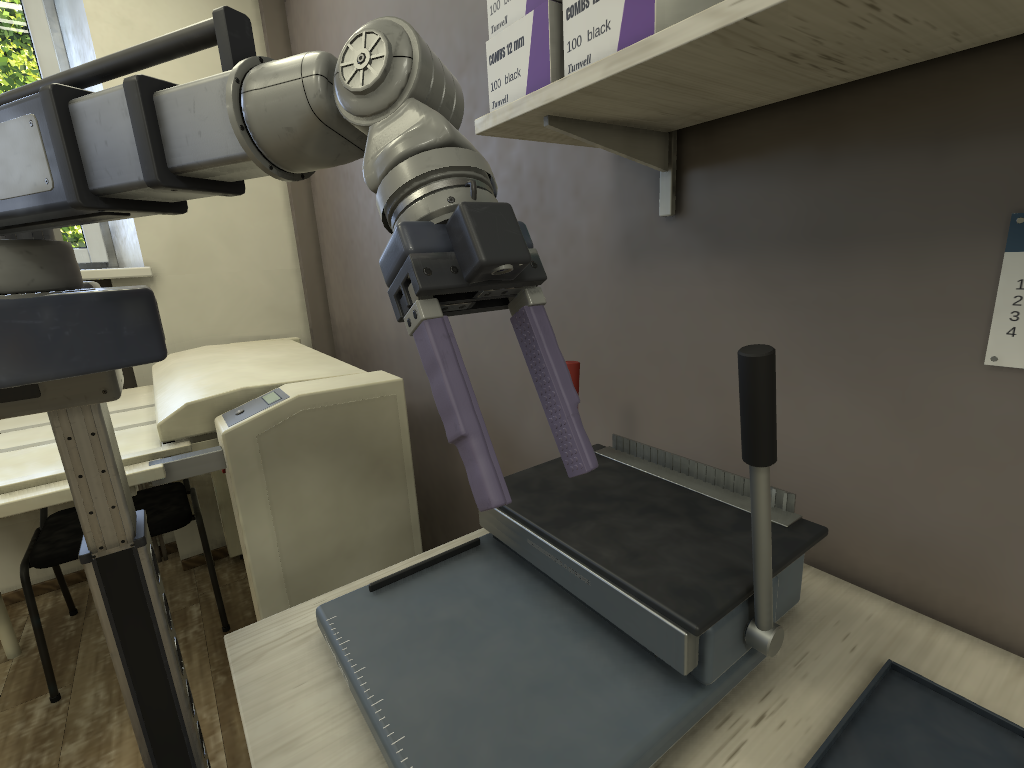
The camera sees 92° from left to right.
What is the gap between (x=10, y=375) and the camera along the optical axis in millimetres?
498

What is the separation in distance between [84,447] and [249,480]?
48.0 cm

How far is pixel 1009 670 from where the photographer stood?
0.524m

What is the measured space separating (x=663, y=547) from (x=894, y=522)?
30.7cm

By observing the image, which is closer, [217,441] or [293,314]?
[217,441]

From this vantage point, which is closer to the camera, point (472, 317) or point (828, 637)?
point (828, 637)

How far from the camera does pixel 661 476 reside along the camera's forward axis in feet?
2.408

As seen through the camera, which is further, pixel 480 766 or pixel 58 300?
pixel 58 300

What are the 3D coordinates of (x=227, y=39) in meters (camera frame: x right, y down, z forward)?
(-0.189, -0.229, 0.331)

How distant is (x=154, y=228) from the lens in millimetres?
2013

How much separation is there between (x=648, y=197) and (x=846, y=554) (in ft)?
1.971

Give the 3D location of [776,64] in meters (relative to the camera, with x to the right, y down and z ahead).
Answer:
(0.261, -0.315, 0.490)

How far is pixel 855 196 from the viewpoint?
585 mm

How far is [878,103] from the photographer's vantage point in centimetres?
55.1

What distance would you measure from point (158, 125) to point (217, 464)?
1.032m

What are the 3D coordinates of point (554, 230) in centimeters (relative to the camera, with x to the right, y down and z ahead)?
(8.7, -31.3, 101.5)

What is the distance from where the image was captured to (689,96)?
0.578 meters

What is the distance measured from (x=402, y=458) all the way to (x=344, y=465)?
166 millimetres

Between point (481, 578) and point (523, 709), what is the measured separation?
0.677 feet

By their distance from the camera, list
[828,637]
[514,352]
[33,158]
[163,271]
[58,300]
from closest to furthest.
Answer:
[33,158], [58,300], [828,637], [514,352], [163,271]

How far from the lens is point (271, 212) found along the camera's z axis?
2.249 m

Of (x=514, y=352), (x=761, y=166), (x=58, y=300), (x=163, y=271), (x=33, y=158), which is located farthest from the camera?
(x=163, y=271)

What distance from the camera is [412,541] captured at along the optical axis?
4.897 ft
